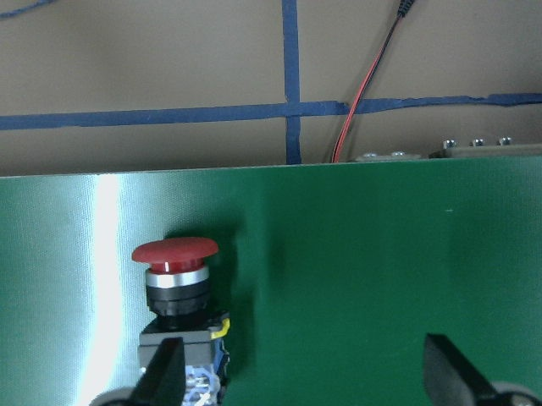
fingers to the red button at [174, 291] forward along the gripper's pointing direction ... 2.5 cm.
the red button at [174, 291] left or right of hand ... Left.
